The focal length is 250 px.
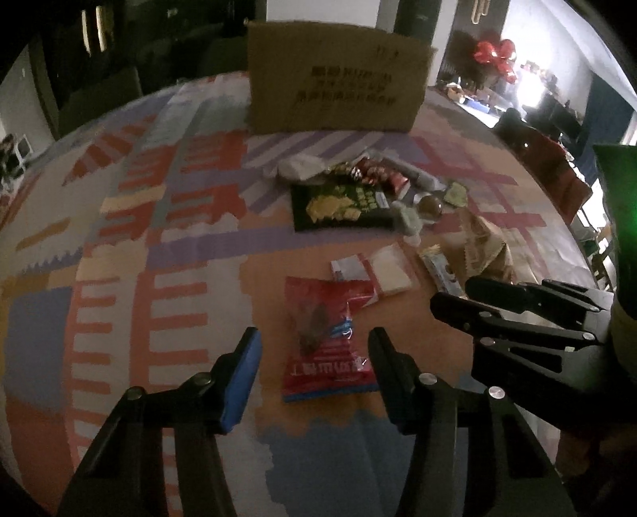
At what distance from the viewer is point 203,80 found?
450 mm

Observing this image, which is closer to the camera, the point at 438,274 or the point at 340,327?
the point at 340,327

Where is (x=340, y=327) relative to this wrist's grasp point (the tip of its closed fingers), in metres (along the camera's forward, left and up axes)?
(0.000, -0.014, 0.004)

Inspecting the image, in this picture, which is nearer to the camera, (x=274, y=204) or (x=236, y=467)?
(x=236, y=467)

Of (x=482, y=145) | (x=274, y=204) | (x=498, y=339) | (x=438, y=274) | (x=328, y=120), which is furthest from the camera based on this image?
(x=482, y=145)

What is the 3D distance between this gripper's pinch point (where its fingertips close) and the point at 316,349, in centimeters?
0.9

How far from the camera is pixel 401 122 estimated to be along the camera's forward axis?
0.294m

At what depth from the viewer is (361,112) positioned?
0.273m

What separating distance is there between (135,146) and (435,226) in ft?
1.436

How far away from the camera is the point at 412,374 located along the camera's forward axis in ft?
0.251

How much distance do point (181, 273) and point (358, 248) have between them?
0.470ft

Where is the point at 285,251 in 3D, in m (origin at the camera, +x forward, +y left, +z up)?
(0.189, 0.024, 0.015)

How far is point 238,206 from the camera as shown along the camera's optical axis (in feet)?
0.691

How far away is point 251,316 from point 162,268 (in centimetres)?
9.0

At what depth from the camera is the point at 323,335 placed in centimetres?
13.2

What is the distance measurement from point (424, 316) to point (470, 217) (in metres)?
0.100

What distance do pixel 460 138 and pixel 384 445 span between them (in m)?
0.476

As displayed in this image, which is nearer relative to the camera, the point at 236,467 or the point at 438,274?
the point at 236,467

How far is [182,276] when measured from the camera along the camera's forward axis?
6.75 inches

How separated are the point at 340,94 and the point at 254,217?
0.195 m

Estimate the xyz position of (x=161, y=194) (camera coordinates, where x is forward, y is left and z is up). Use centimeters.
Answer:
(21.6, 16.5, 8.2)

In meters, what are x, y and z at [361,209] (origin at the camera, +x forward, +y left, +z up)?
(0.203, -0.039, 0.053)

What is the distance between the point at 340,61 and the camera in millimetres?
202

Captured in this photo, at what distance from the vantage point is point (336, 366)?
12.8 centimetres

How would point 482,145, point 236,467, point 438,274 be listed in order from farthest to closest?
point 482,145 → point 438,274 → point 236,467

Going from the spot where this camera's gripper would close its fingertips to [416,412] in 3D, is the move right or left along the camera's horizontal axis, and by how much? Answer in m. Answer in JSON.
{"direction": "right", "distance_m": 0.031}

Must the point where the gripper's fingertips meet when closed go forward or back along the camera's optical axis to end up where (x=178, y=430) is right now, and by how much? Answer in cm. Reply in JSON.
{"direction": "back", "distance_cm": 8.2}
